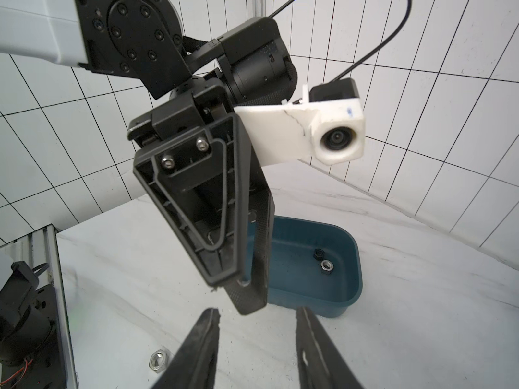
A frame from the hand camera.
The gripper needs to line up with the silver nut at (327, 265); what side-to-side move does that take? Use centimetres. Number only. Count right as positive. 14.3
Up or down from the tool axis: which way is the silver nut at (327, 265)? down
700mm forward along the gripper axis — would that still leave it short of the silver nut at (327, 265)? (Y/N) N
